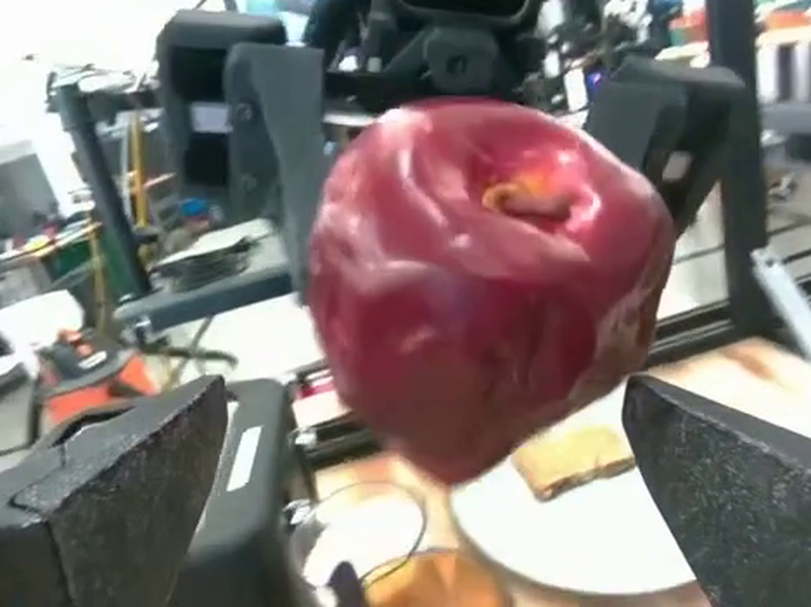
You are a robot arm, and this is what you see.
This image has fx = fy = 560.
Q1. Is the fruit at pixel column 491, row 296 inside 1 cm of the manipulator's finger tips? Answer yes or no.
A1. No

